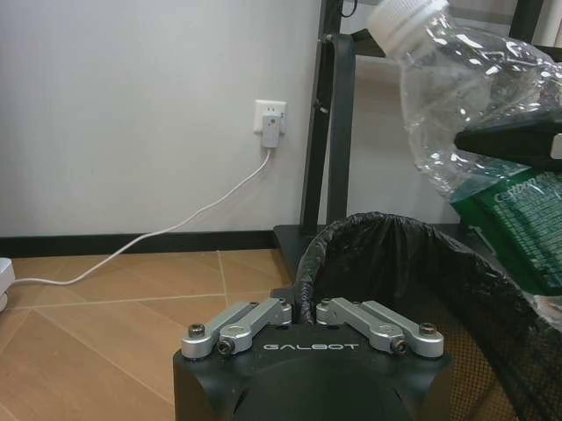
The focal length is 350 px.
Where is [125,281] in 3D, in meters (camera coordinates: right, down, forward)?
(-0.384, 0.160, 0.843)

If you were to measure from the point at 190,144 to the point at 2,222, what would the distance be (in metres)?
0.515

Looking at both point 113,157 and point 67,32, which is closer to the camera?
point 67,32

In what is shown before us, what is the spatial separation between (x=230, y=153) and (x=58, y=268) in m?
0.532

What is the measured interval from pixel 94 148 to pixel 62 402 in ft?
1.917

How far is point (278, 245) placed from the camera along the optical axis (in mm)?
923

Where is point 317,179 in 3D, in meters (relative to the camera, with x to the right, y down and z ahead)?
(0.092, -0.097, 0.903)

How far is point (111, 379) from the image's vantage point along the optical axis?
57.0 cm

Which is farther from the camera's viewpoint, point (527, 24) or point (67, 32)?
point (527, 24)

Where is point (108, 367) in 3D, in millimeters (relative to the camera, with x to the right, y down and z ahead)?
(-299, 261, 591)

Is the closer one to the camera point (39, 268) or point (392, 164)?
point (39, 268)

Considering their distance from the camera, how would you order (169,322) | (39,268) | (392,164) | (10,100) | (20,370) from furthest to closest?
(392,164) > (39,268) > (10,100) > (169,322) > (20,370)

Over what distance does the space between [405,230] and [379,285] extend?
54 millimetres

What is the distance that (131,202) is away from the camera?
3.064 feet

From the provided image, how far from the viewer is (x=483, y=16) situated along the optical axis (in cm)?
98.0

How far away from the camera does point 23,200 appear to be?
867 millimetres

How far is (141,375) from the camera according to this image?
0.583m

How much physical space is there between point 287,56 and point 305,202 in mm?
383

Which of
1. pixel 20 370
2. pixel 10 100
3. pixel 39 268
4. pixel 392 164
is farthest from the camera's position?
pixel 392 164

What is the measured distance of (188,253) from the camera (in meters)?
1.012

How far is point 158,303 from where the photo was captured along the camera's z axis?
30.38 inches

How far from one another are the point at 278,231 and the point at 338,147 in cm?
34.2

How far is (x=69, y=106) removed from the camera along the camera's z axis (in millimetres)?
818
